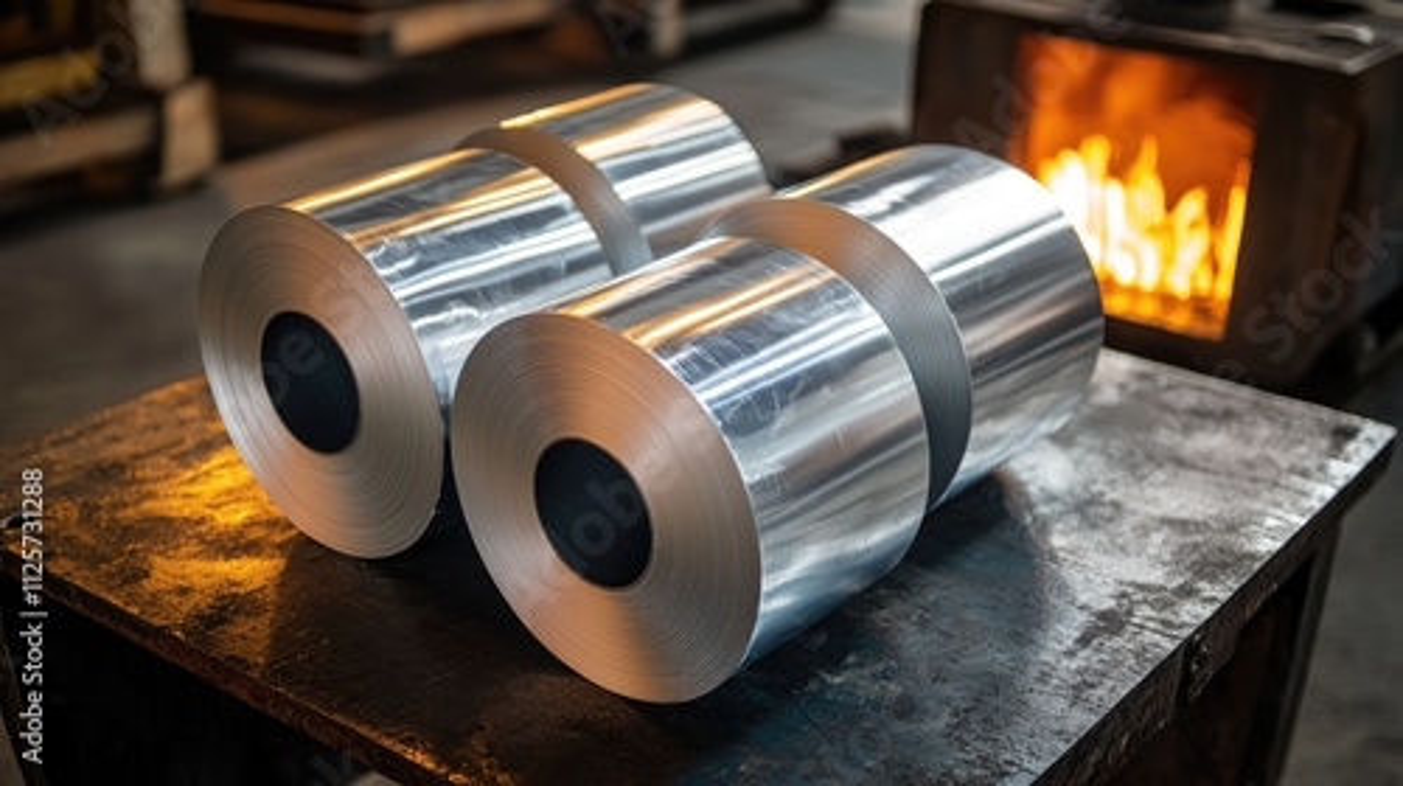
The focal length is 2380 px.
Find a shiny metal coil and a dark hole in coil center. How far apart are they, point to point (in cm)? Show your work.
Shiny metal coil: at (425, 296), depth ≈ 120.6 cm
Dark hole in coil center: at (593, 515), depth ≈ 115.1 cm
Gap across the image ≈ 13.9 cm
Depth gap = 120.6 - 115.1 = 5.5 cm
Straight-line distance = sqrt(gap across the image^2 + depth gap^2) = sqrt(13.9^2 + 5.5^2) = 14.9 cm
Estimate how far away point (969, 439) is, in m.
1.24
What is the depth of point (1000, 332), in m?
1.24
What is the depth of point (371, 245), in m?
1.21
